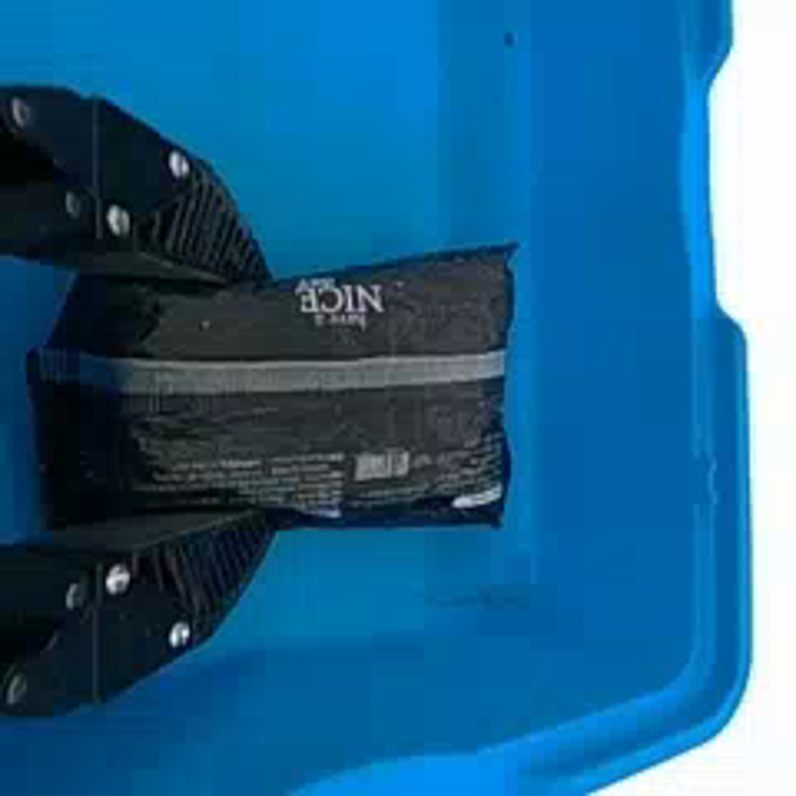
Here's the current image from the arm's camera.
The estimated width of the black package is 5.6 cm.
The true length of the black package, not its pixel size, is 11.1 cm.
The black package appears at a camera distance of 16.9 cm.
